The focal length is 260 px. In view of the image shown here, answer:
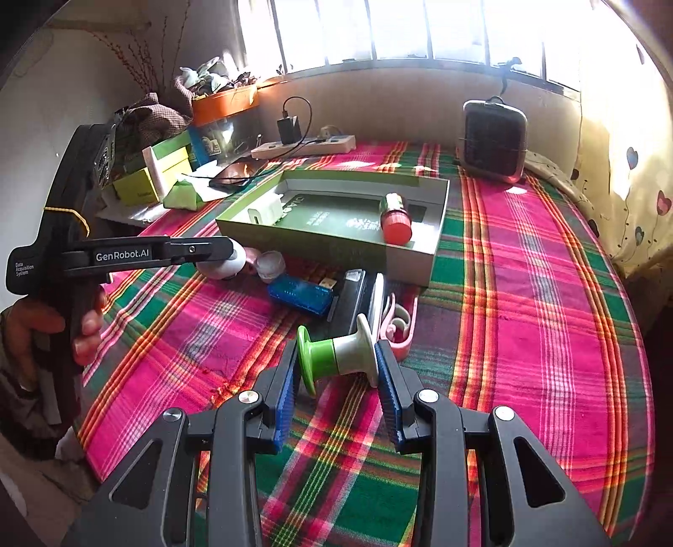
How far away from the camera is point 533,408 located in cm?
11.5

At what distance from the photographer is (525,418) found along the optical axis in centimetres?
11.3

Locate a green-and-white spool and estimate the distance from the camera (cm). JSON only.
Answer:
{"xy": [337, 356], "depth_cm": 10.7}

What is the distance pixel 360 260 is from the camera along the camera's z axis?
0.218 metres

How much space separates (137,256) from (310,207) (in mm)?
247

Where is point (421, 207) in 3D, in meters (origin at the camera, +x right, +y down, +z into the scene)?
(0.105, -0.090, 0.292)

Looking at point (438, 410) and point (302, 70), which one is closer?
point (438, 410)

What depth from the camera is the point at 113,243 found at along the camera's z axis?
0.311 ft

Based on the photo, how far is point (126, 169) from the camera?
1.773ft

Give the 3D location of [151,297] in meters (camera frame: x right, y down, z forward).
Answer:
(-0.215, 0.018, 0.248)

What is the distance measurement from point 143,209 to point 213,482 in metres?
0.704

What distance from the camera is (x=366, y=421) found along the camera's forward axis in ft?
0.446

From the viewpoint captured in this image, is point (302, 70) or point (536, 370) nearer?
point (536, 370)

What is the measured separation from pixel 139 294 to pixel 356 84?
0.654 metres

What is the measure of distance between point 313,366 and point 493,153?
0.415 meters

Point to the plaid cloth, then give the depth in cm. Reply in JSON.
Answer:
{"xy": [526, 295], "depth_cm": 18.0}

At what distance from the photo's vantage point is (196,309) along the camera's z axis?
224mm

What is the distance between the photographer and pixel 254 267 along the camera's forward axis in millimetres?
235

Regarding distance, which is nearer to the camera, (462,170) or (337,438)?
(337,438)
